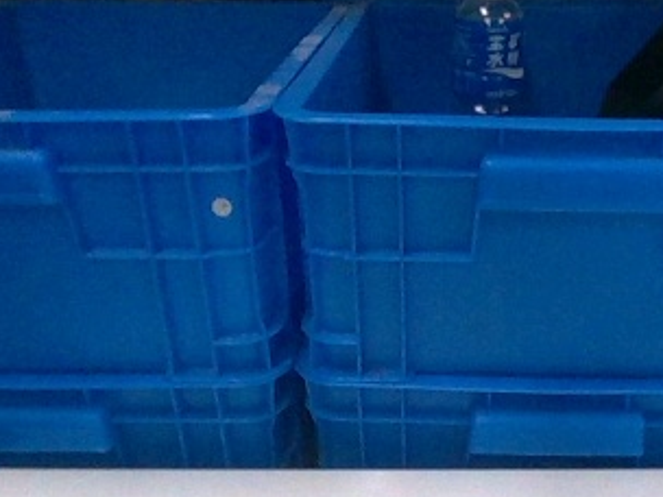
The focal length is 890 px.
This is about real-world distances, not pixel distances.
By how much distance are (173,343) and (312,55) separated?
21.7 centimetres

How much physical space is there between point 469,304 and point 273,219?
0.121 meters

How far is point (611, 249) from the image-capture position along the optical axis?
46.9cm

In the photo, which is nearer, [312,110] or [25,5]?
[312,110]

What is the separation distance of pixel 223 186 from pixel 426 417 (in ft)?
0.594

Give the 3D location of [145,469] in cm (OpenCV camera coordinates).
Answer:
(-11.7, 14.0, 56.1)

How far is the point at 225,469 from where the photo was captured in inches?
21.80

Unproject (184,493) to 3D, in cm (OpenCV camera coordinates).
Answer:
(-8.5, 14.3, 51.3)

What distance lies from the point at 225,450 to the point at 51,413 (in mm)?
103

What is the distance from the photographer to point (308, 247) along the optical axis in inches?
19.65

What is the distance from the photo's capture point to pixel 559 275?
481 millimetres

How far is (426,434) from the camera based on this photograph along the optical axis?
0.533 meters

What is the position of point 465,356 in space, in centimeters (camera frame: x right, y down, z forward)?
(7.9, 6.3, 51.0)

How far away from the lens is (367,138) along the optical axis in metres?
0.463

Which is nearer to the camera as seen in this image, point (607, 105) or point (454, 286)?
point (454, 286)

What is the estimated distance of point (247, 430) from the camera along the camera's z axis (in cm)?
54.4

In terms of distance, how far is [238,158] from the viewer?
18.70 inches

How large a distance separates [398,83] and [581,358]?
42.9 centimetres

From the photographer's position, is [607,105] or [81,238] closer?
[81,238]

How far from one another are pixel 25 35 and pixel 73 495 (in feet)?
1.653

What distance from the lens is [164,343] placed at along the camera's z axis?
52.1 cm
